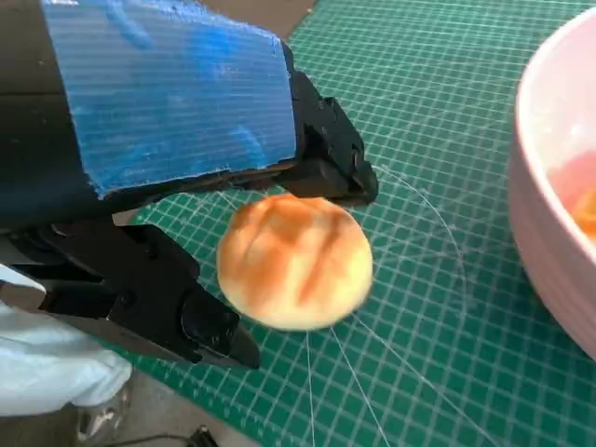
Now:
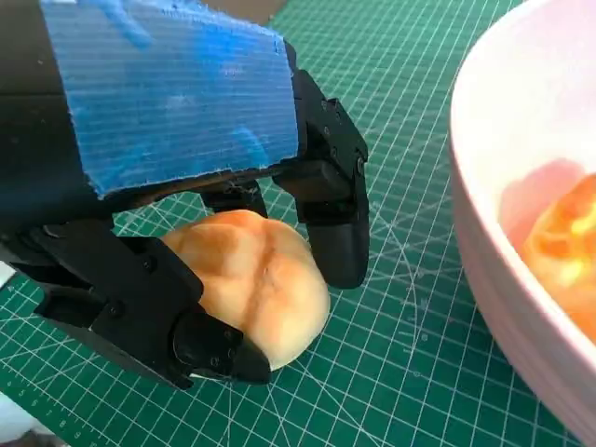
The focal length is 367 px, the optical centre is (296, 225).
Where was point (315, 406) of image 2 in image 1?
[381, 361]
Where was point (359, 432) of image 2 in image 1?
[419, 380]
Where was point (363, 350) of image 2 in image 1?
[420, 315]
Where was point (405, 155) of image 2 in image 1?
[448, 147]
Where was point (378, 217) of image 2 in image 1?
[426, 202]
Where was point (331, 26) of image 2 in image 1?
[370, 21]
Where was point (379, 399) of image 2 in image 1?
[436, 355]
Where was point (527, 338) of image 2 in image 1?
[581, 292]
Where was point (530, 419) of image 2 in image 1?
[566, 371]
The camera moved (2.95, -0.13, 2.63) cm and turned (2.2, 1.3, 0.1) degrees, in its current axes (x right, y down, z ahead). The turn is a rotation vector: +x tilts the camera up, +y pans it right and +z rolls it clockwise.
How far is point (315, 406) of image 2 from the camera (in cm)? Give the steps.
Match in image 1: (381, 361)
Lens distortion: small
With the camera's turn undone = (381, 361) rotated by (-2.2, -1.3, -0.1) degrees = (374, 376)
Parallax in x = 374 - 315 = 59 px
Pixels from centre = 374 - 296 = 78 px
Depth = (focal length × move right - pixels from centre × move ahead) / parallax = (367 × 2.95 - 78 × 2.63) / 59 = (1082.65 - 205.14) / 59 = 877.51 / 59 = 14.9 cm
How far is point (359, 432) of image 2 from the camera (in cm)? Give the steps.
Match in image 1: (419, 380)
Lens distortion: small
With the camera's turn undone = (419, 380) rotated by (-2.2, -1.3, -0.1) degrees = (412, 395)
Parallax in x = 412 - 359 = 53 px
Pixels from centre = 412 - 296 = 116 px
Depth = (focal length × move right - pixels from centre × move ahead) / parallax = (367 × 2.95 - 116 × 2.63) / 53 = (1082.65 - 305.08) / 53 = 777.57 / 53 = 14.7 cm
